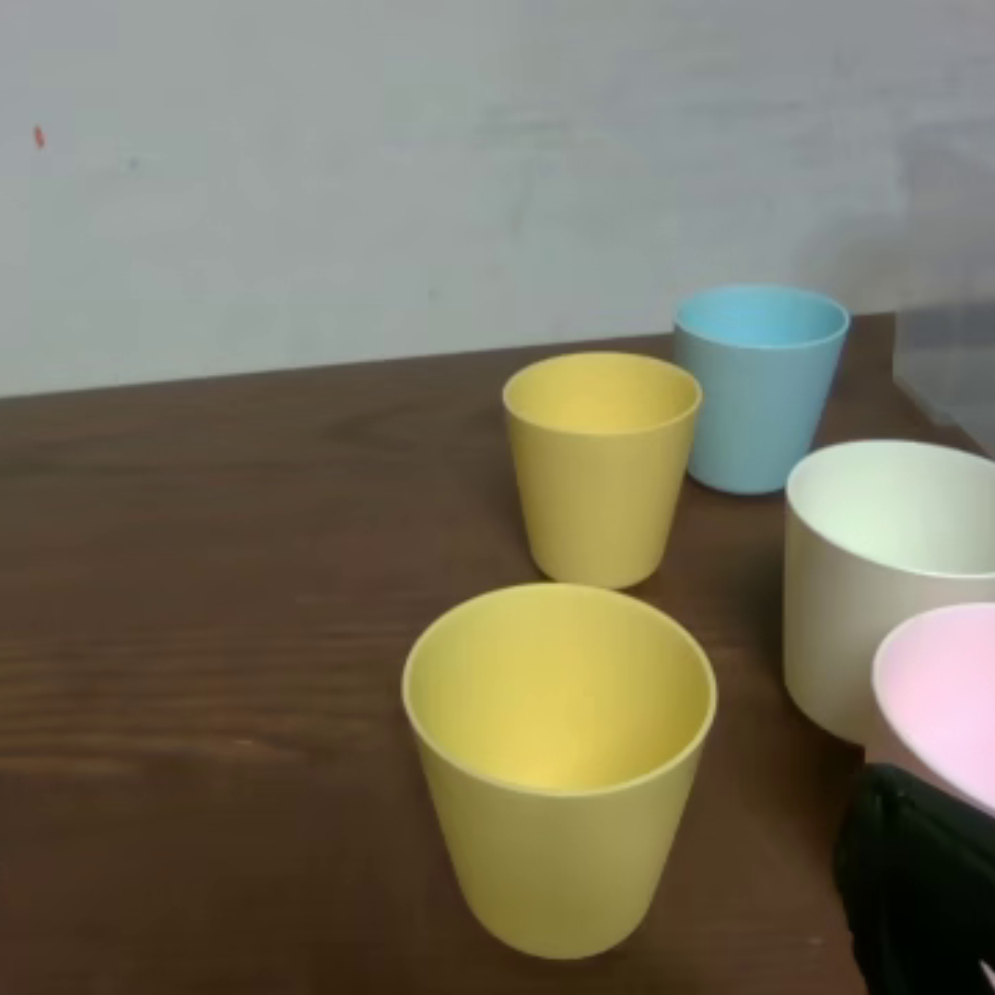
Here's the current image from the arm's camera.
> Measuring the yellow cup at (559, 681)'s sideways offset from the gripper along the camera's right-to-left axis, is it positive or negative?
Negative
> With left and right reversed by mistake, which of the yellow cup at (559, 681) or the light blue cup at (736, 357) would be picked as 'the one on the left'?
The light blue cup
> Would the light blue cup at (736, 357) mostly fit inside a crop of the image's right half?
Yes
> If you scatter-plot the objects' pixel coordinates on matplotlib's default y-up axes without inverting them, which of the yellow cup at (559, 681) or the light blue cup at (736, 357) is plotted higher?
The yellow cup
